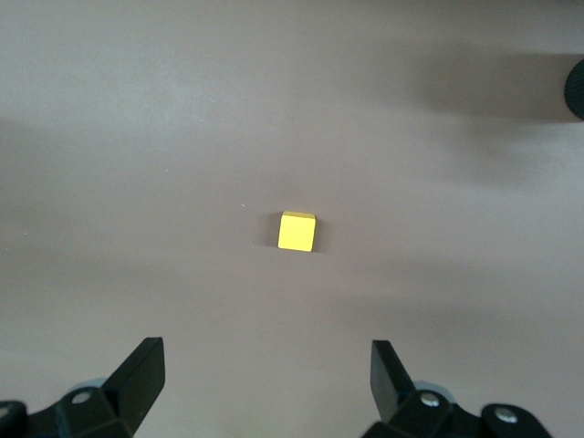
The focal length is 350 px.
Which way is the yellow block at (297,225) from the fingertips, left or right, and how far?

18 millimeters right

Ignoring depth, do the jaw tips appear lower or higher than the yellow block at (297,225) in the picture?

lower

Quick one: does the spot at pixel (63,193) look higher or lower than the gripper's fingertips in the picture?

higher

